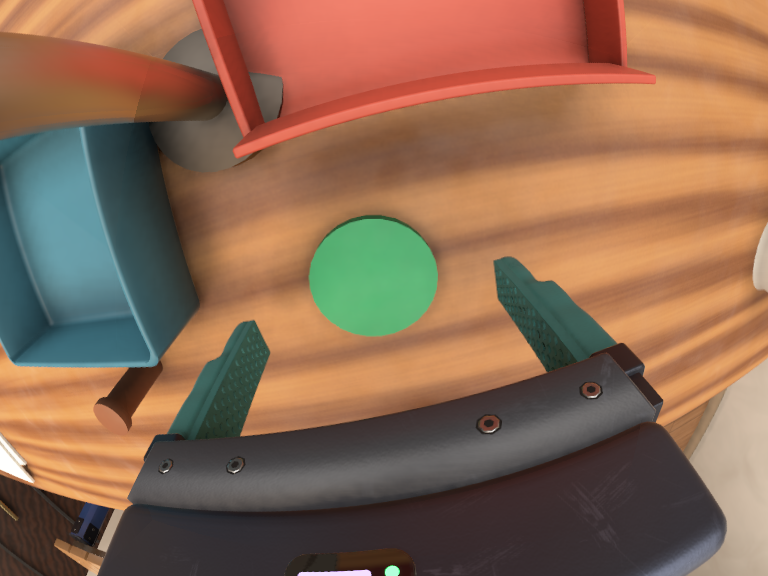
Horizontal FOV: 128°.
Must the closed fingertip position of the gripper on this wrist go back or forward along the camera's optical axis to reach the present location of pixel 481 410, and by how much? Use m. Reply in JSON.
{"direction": "back", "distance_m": 0.093}

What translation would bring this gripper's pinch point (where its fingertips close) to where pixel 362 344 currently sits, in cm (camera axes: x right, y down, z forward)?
(-0.8, 2.3, 4.2)

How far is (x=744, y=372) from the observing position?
9.87 inches

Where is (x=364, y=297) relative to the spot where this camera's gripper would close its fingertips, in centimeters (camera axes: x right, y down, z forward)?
(-0.6, -0.5, 2.0)

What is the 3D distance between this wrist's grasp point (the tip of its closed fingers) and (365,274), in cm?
2.2

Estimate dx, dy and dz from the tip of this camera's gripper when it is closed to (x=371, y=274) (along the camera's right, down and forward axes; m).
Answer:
(-0.002, -0.016, 0.014)

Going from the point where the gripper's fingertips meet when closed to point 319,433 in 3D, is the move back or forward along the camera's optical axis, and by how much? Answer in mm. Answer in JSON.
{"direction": "back", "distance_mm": 89}

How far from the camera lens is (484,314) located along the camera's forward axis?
0.619ft

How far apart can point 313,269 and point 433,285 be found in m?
0.060

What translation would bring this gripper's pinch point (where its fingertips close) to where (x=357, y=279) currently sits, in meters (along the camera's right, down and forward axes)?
(-0.009, -0.014, 0.015)

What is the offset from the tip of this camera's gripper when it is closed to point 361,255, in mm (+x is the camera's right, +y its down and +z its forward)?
(-7, -25, 10)

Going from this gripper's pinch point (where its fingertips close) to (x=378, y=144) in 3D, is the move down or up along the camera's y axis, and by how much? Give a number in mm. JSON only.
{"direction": "up", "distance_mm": 75}

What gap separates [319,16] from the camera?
106 mm

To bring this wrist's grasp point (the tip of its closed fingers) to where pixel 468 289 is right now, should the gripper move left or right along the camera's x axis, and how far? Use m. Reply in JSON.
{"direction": "right", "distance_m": 0.050}

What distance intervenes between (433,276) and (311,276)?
0.060 metres

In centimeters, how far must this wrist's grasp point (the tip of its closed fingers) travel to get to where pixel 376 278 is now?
2.1

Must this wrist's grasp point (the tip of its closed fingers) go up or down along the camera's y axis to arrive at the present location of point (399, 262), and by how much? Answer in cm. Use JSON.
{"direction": "up", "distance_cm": 2.2}

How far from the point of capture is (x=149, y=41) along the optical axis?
11.3cm

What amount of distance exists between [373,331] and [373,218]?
2.39 inches

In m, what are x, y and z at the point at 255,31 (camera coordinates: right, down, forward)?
(-0.053, -0.105, 0.106)
